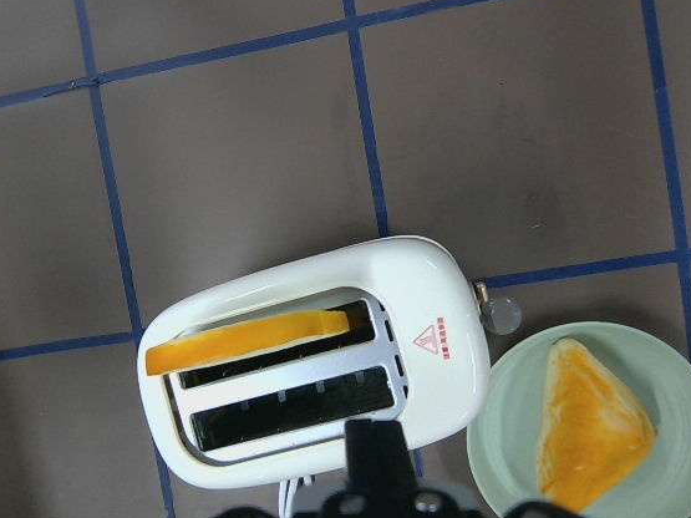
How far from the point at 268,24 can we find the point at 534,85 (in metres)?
0.233

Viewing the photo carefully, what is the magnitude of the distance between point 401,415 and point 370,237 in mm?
194

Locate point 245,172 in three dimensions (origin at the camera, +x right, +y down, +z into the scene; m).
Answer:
(-0.089, -0.078, 0.517)

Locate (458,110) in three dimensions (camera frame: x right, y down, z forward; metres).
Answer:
(0.096, -0.126, 0.490)

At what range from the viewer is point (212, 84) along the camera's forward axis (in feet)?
1.680

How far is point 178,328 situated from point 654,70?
0.419m

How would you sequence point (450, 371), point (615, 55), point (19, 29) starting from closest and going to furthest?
point (450, 371) → point (615, 55) → point (19, 29)

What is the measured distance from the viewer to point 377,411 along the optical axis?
1.173 feet

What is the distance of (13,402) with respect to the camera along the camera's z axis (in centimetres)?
56.9

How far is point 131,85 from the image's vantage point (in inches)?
20.50

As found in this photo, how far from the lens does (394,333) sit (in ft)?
1.149

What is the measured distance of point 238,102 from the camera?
0.511 metres

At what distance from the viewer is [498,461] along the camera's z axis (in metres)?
0.510

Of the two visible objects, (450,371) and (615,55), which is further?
(615,55)

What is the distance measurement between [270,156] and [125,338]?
0.222 meters

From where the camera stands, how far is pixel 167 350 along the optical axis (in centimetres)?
29.7

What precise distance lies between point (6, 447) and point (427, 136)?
1.678 feet

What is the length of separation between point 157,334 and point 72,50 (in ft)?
1.027

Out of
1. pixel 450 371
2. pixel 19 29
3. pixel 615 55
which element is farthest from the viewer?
pixel 19 29

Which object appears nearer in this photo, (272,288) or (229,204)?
(272,288)

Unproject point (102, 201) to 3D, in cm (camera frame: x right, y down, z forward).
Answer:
(-22.7, -5.4, 53.5)

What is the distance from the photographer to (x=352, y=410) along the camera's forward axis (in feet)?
1.216

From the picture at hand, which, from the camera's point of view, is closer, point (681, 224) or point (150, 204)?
point (681, 224)
